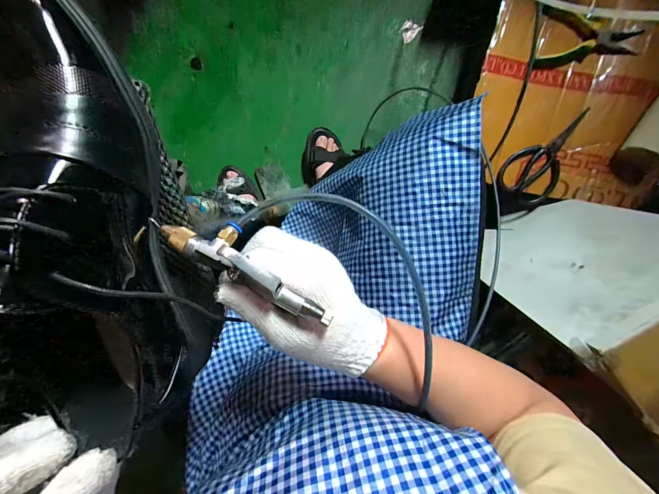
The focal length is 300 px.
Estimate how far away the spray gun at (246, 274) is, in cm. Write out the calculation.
Opposite edges: (159, 226), (331, 320)
Real size across the line of sight ≈ 12.6 cm
Size in the image = √((331 - 159)² + (320 - 226)²) = 196 px
Distance = focal length · real size / size in the image = 300 · 12.6 / 196 = 19.3 cm
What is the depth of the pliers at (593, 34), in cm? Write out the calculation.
Opposite edges: (542, 5), (645, 31)
Real size across the line of sight ≈ 20.5 cm
Size in the image = √((645 - 542)² + (31 - 5)²) = 106 px
Distance = focal length · real size / size in the image = 300 · 20.5 / 106 = 58.0 cm
